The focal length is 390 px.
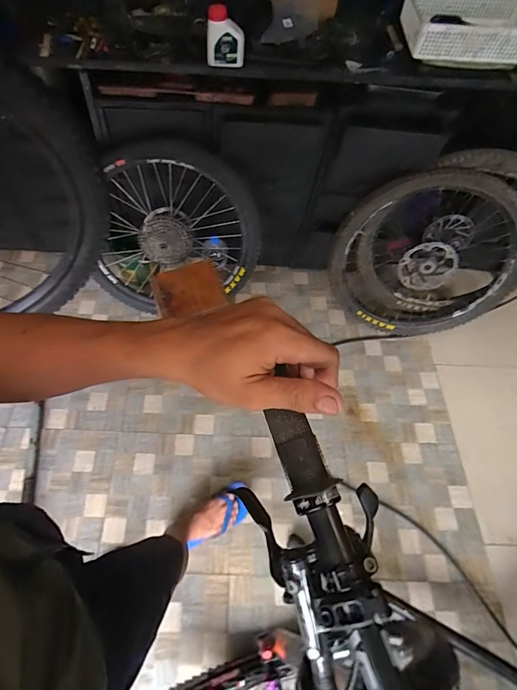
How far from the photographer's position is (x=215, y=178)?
3.868 ft

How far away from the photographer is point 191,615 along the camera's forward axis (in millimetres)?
1196

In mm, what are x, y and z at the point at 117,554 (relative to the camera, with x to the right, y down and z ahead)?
(-254, 363, 723)

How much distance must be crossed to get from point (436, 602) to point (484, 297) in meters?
1.00

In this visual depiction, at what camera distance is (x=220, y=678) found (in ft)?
3.53

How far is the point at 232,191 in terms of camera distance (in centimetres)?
121.9

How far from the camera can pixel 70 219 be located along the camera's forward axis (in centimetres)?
138.8

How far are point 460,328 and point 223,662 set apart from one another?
1358 millimetres

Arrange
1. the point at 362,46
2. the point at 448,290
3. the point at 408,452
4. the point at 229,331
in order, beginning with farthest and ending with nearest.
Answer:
the point at 448,290 → the point at 408,452 → the point at 362,46 → the point at 229,331

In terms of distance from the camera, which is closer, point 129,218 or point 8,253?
point 129,218

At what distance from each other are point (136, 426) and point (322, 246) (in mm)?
1008

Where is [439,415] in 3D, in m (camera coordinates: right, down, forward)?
(0.653, 0.238, 1.528)

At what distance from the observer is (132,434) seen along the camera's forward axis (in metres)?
1.37

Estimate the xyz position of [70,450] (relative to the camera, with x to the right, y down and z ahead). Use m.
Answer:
(-0.640, 0.344, 1.314)

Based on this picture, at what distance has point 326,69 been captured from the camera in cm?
96.8

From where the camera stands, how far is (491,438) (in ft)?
5.00

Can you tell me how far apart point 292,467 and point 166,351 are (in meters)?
0.13

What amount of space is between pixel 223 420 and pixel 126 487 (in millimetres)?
381

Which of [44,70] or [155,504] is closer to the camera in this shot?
[44,70]

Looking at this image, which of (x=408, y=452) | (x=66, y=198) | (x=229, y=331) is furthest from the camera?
(x=408, y=452)

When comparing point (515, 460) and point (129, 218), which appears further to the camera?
point (515, 460)

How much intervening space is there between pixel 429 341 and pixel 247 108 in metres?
1.12

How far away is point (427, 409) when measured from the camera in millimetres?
1533
